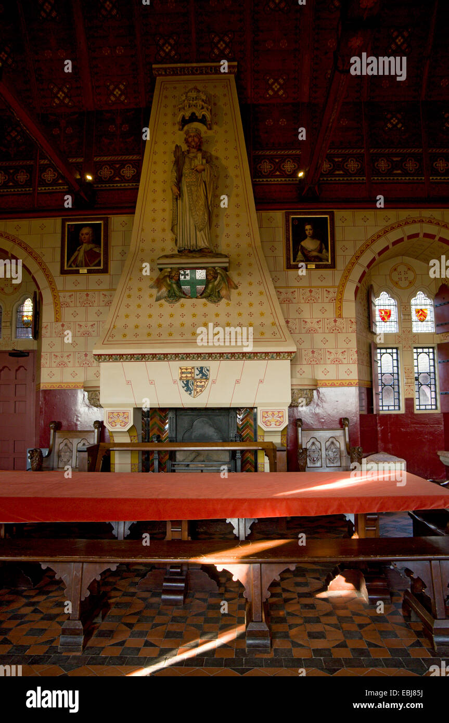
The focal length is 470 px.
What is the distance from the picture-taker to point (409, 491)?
11.6 ft

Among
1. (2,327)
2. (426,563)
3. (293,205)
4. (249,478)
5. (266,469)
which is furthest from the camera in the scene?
(2,327)

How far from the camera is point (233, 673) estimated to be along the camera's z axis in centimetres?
286

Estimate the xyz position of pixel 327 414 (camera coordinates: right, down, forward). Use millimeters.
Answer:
(1874, 961, 8516)

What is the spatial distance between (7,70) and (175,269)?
5.48m

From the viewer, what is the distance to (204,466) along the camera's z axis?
7652 millimetres

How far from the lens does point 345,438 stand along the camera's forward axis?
8.20 m

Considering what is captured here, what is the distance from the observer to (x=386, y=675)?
2828 millimetres

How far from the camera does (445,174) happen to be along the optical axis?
8.86 metres

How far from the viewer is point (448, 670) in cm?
289

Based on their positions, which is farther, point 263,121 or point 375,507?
point 263,121

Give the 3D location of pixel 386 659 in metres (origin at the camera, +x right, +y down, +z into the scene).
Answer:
(1.05, 1.93, 3.03)

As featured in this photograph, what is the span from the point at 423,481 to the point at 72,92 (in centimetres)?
931

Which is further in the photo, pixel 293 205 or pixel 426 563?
pixel 293 205

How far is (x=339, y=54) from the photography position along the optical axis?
5176mm

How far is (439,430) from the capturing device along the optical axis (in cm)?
959

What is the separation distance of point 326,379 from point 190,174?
431 centimetres

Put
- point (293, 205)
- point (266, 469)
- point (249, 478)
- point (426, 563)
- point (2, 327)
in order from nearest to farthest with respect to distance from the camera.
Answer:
point (426, 563) → point (249, 478) → point (266, 469) → point (293, 205) → point (2, 327)

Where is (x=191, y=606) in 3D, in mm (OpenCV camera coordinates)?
(-274, 2053, 3918)

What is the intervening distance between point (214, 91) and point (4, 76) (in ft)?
13.4

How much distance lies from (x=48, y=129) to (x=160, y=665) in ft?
31.4

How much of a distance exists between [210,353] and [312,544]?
13.6 ft
